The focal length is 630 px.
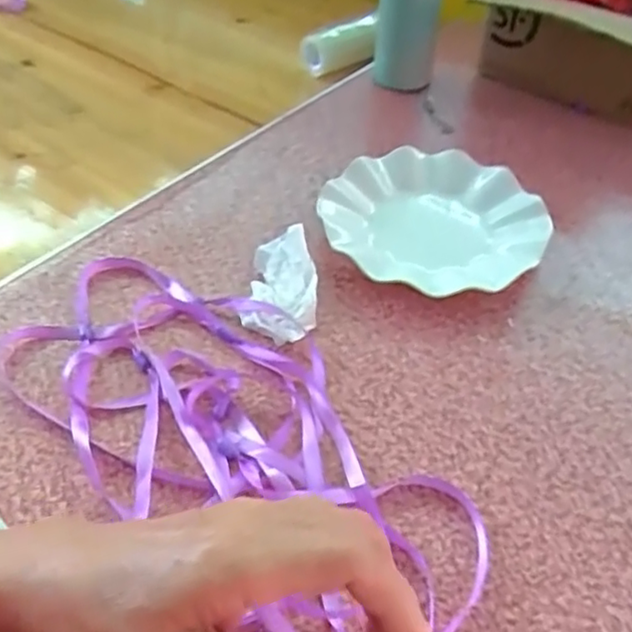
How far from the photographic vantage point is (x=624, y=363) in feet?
1.481

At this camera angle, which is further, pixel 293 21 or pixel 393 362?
pixel 293 21

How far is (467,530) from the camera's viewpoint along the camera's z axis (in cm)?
36.8

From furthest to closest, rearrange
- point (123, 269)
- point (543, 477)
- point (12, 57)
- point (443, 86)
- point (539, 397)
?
point (12, 57) > point (443, 86) > point (123, 269) > point (539, 397) > point (543, 477)

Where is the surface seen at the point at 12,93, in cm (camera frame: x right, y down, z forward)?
(-35.8, -26.3, 74.9)

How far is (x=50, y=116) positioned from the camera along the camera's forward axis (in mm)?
706

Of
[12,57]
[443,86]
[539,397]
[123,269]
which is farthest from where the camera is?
[12,57]

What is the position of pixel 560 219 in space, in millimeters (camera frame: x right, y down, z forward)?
(213, -84, 550)

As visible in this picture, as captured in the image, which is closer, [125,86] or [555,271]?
[555,271]

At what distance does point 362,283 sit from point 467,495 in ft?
0.609

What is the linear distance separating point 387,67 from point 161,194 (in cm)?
29.4

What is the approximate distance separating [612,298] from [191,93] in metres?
0.543

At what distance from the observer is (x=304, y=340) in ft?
1.506

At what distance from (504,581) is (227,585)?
0.656 feet

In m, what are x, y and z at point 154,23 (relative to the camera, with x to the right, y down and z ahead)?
(-0.220, -0.398, 0.863)

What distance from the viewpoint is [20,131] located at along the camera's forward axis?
678 mm

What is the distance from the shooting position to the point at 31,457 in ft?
1.288

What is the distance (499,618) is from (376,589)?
157 mm

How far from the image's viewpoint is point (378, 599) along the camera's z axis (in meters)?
0.217

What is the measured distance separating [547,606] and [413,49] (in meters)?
0.550

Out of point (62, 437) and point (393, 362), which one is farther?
point (393, 362)

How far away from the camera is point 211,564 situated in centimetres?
21.3

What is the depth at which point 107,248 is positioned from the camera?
522mm
